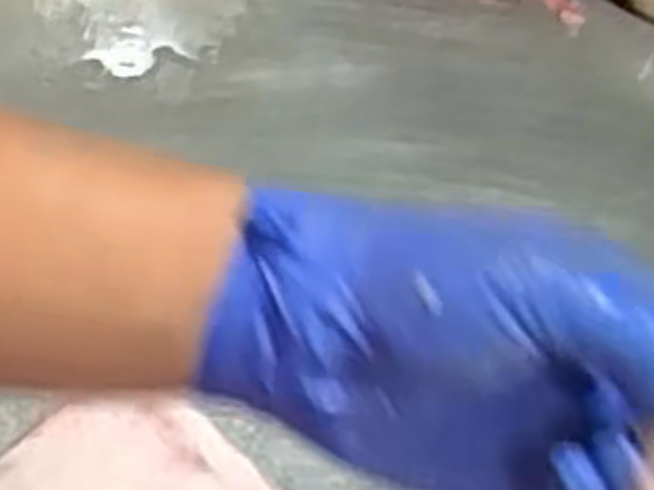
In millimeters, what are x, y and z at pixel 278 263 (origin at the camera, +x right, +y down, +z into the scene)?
(-13, 5, 328)

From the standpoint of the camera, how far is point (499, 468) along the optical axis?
350 mm

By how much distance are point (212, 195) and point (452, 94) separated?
1.649ft

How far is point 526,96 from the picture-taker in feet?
2.725

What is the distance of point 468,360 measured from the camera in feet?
1.058

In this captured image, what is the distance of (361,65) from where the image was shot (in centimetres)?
82.9

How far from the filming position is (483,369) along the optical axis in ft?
1.064

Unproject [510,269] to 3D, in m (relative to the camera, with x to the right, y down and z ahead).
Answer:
(0.044, 0.006, 0.315)

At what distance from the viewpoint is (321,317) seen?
324 millimetres

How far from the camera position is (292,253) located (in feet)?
1.076

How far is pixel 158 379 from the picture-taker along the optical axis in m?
0.344

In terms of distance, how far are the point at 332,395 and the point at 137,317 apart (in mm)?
54

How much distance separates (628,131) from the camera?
82.1cm

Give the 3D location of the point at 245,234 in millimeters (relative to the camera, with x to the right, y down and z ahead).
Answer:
(-21, -3, 331)
